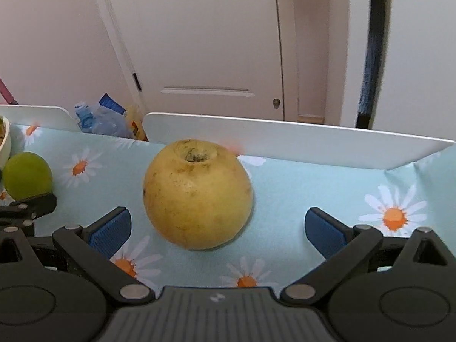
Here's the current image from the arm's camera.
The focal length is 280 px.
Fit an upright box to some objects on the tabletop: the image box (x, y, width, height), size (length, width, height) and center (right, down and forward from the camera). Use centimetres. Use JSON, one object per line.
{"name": "yellow apple", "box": [143, 140, 110, 110], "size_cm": [6.1, 5.6, 5.9], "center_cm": [-1.8, 2.2, 17.9]}

